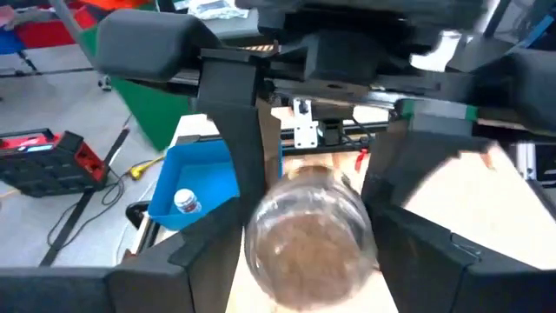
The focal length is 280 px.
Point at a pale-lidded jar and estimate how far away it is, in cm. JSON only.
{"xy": [185, 202], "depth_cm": 53.3}
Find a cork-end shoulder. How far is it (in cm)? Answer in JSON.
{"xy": [260, 248], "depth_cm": 8.6}
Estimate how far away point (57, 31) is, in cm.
249.0
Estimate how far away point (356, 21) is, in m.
0.089
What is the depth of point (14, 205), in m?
1.828
